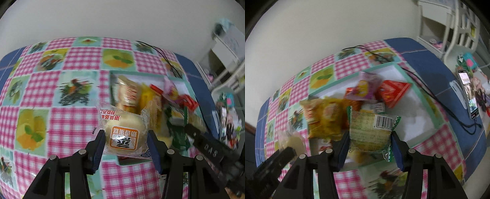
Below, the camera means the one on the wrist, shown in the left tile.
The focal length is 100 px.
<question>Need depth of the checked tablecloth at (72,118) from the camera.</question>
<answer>20.8cm.</answer>
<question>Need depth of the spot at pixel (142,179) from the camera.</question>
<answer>16.8cm.</answer>
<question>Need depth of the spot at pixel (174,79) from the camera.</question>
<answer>32.3cm.</answer>
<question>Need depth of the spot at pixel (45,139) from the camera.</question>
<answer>16.8cm.</answer>
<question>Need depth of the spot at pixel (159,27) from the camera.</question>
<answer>37.5cm.</answer>
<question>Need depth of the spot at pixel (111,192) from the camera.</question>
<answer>14.1cm.</answer>
